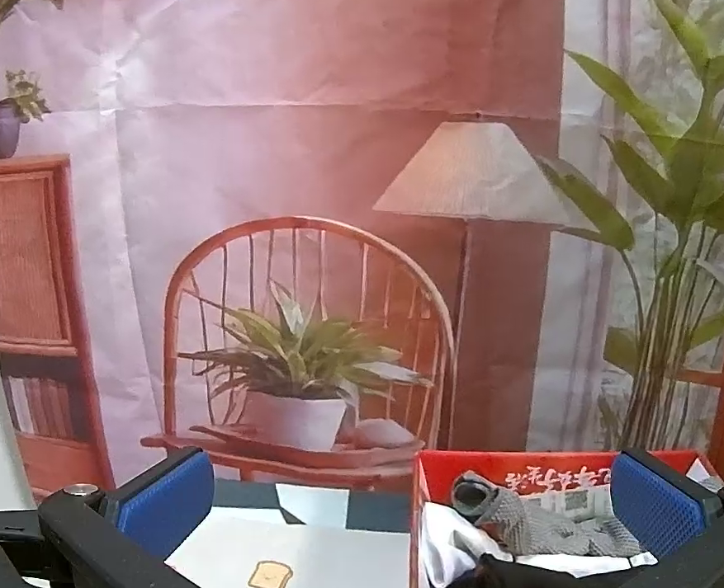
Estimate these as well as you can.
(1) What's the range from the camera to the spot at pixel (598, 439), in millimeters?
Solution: 836 mm
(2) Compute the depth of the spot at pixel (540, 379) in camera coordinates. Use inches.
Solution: 32.4 in
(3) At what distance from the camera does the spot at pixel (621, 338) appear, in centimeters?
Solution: 78.7 cm
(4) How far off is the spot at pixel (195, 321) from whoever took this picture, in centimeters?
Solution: 85.1 cm
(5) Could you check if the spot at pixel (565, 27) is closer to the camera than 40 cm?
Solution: no
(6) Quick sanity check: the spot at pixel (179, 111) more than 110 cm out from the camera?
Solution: no
